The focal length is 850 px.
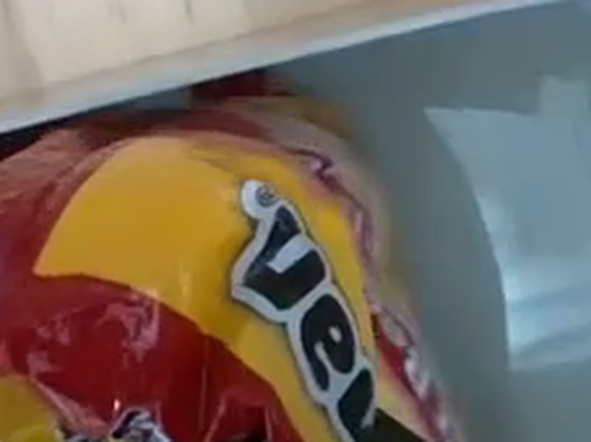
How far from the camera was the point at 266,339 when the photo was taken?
8.0 centimetres

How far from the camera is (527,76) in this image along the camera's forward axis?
0.17 m

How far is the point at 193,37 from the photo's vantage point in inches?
6.77

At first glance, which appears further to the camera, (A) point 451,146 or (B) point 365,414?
(A) point 451,146

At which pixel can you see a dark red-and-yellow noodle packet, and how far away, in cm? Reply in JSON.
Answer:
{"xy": [32, 430], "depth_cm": 8.0}

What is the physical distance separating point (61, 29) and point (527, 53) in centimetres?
9.3

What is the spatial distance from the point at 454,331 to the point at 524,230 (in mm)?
27

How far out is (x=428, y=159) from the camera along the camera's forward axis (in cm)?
17.5

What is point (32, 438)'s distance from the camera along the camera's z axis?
8.0 centimetres

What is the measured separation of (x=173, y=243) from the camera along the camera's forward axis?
79 millimetres

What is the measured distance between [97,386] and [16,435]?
11 millimetres

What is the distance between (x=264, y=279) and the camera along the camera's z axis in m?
0.08

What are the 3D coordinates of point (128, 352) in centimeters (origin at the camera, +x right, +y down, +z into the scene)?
(-1.6, 1.2, 7.7)

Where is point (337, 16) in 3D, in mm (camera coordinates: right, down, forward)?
(7, -39, 167)

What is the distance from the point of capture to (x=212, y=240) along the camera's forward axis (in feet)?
0.26

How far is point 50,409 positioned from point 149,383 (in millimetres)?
11

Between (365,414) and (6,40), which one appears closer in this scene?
(365,414)
